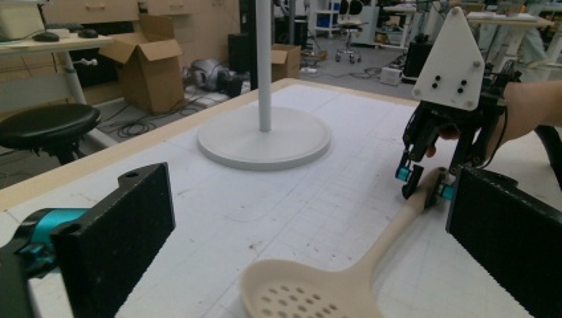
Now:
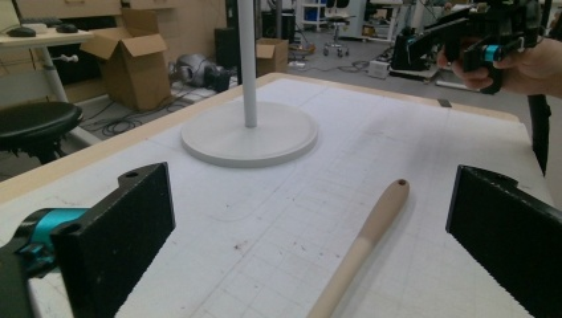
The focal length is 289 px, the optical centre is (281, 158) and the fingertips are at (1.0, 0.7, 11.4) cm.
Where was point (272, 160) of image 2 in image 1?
[285, 164]
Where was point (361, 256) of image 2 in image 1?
[374, 259]
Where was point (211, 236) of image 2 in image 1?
[227, 235]
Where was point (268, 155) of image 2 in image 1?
[282, 159]
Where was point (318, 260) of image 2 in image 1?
[331, 261]
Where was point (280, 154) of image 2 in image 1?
[293, 158]
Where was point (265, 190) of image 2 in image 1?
[279, 192]
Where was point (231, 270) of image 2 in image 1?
[246, 269]
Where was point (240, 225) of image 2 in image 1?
[255, 226]
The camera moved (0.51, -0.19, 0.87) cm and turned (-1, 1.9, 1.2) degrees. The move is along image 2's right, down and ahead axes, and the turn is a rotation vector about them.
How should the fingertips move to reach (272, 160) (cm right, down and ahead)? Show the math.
Same point in image 1: (285, 164)
Lens distortion: small
Without the rotation = (285, 164) rotated by (1, -1.9, -1.2) degrees = (275, 159)
Disparity in x = 275 − 272 = 3 px, too small to triangulate
Estimated depth ≈ 37.0 cm
Right of the camera = (x − centre x) × depth ÷ focal length = (272 − 281) × 37.0 ÷ 289 = -1.2 cm
Down from the camera = (y − centre y) × depth ÷ focal length = (160 − 158) × 37.0 ÷ 289 = 0.3 cm
From the fingertips = (right, down, depth) − fingertips = (-1.2, 0.3, 37.0) − (1.0, 0.7, 11.4) = (-2.2, -0.4, 25.6) cm
Between the fingers? no
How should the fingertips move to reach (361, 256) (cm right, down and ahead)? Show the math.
Same point in image 1: (374, 259)
Lens distortion: small
Without the rotation = (374, 259) rotated by (1, -1.9, -1.2) degrees = (365, 251)
Disparity in y = 251 − 256 = -5 px, too small to triangulate
Estimated depth ≈ 24.8 cm
Right of the camera = (x − centre x) × depth ÷ focal length = (361 − 281) × 24.8 ÷ 289 = 6.9 cm
Down from the camera = (y − centre y) × depth ÷ focal length = (256 − 158) × 24.8 ÷ 289 = 8.4 cm
From the fingertips = (right, down, depth) − fingertips = (6.9, 8.4, 24.8) − (1.0, 0.7, 11.4) = (5.9, 7.7, 13.4) cm
Between the fingers? no
